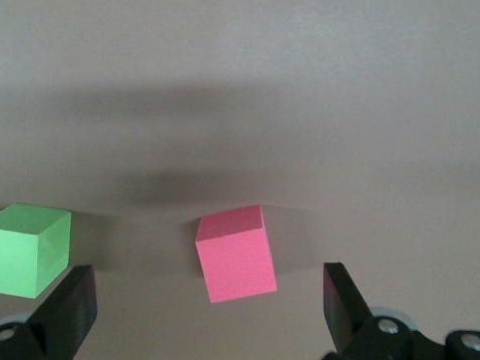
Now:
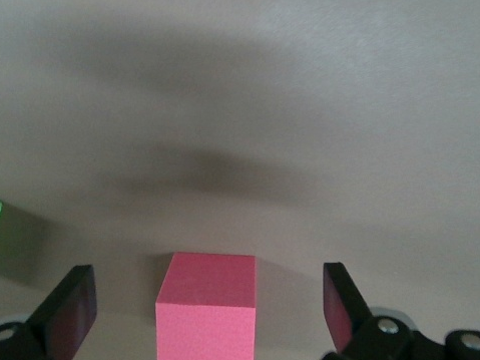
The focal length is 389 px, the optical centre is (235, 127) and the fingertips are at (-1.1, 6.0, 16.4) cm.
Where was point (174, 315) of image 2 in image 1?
[210, 247]
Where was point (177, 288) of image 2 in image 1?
[208, 232]
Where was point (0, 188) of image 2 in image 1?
[67, 203]
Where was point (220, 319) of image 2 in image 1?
[241, 241]
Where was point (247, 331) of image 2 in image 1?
[261, 245]
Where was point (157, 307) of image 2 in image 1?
[197, 244]
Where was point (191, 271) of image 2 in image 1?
[216, 222]
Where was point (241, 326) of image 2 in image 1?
[256, 242]
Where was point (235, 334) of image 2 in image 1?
[254, 249]
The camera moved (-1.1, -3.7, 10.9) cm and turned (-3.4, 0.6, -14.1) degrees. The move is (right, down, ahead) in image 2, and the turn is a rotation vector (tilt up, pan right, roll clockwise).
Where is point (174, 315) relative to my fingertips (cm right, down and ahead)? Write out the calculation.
Match in image 1: (210, 247)
Lens distortion: small
Without the rotation = (210, 247) rotated by (3.4, -0.6, 14.1) degrees = (181, 212)
Disparity in y = 212 - 315 = -103 px
Pixels from centre = 212 - 127 = 85 px
Depth = (focal length × move down - pixels from centre × move ahead) / disparity = (389 × (-3.7) - 85 × 10.9) / (-103) = (-1439.3 - 926.5) / (-103) = -2365.8 / (-103) = 23.0 cm
Right of the camera = (x - centre x) × depth / focal length = (174 - 235) × 23.0 / 389 = -3.6 cm
Down from the camera = (y - centre y) × depth / focal length = (315 - 127) × 23.0 / 389 = 11.1 cm
From the fingertips = (right, down, depth) - fingertips = (-3.6, 11.1, 23.0) - (-1.1, 6.0, 16.4) = (-2.5, 5.1, 6.6) cm
Between the fingers? no
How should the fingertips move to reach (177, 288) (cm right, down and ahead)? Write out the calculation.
Match in image 1: (208, 232)
Lens distortion: small
Without the rotation = (208, 232) rotated by (3.4, -0.6, 14.1) degrees = (183, 198)
Disparity in y = 198 - 288 = -90 px
Pixels from centre = 198 - 127 = 71 px
Depth = (focal length × move down - pixels from centre × move ahead) / disparity = (389 × (-3.7) - 71 × 10.9) / (-90) = (-1439.3 - 773.9) / (-90) = -2213.2 / (-90) = 24.6 cm
Right of the camera = (x - centre x) × depth / focal length = (177 - 235) × 24.6 / 389 = -3.7 cm
Down from the camera = (y - centre y) × depth / focal length = (288 - 127) × 24.6 / 389 = 10.2 cm
From the fingertips = (right, down, depth) - fingertips = (-3.7, 10.2, 24.6) - (-1.1, 6.0, 16.4) = (-2.6, 4.2, 8.2) cm
Between the fingers? no
